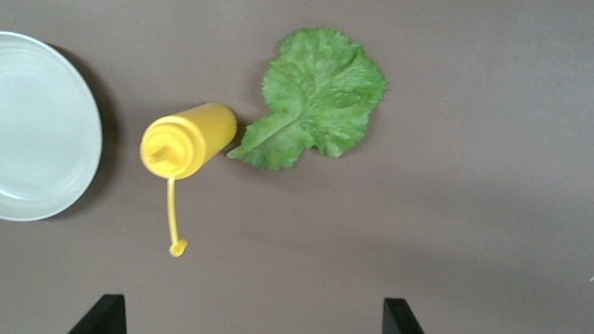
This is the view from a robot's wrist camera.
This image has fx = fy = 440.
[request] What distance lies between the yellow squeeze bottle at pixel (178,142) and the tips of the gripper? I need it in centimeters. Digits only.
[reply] 16.9
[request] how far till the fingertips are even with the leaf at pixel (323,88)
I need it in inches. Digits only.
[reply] 10.9
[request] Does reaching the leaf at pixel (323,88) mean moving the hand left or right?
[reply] right
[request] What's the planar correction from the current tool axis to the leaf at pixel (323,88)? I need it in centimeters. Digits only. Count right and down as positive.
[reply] (4.9, -8.6)
